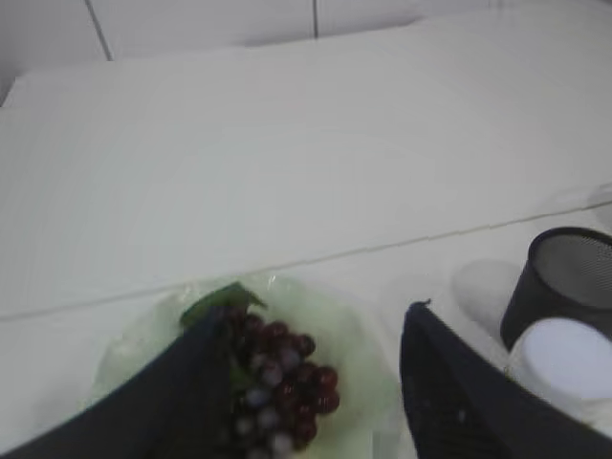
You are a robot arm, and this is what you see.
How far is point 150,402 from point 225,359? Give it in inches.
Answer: About 1.5 in.
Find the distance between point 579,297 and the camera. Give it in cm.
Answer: The camera is 35.0 cm from point 579,297.
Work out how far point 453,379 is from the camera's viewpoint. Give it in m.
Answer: Approximately 0.084 m.
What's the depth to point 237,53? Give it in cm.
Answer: Point 237,53 sits about 94.2 cm away.
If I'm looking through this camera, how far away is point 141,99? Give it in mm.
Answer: The camera is 813 mm from point 141,99.
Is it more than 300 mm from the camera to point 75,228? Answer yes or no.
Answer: yes
